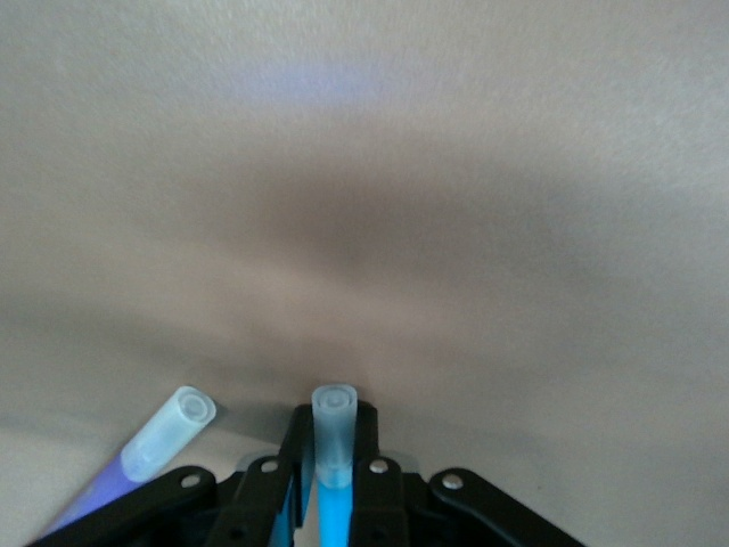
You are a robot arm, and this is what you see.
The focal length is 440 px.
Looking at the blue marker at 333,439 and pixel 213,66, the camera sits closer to pixel 213,66.
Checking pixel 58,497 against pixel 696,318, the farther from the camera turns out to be pixel 58,497.
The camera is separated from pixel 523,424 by 6.3 inches.
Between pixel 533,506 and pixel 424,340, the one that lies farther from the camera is pixel 533,506.
